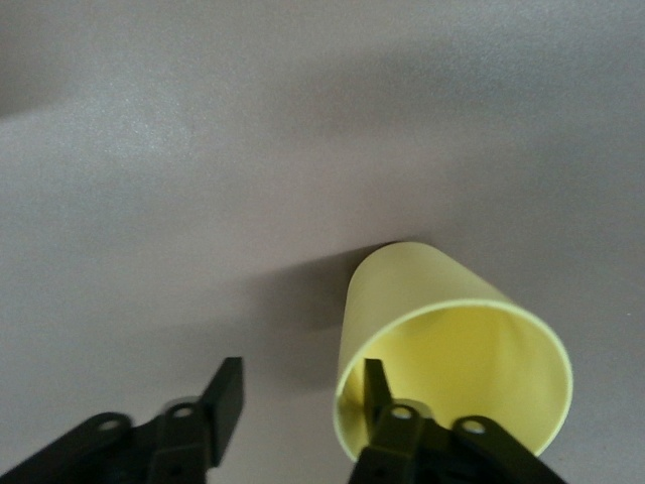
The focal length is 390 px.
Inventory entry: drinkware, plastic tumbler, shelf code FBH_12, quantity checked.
If you stretched a string from point (x=18, y=355) straight to the cup near (x=423, y=304), how long would it be? Measure in cm. Digits only. 21.4
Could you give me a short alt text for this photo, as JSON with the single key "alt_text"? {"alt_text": "A pale yellow cup on a plain grey surface, with two black gripper fingers at the bottom edge and one of them in front of the cup's opening."}
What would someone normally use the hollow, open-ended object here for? It is normally used for holding drinks.
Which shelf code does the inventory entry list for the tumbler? FBH_12
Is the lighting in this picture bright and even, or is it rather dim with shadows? It is rather dim, with soft shadows falling across the grey surface.
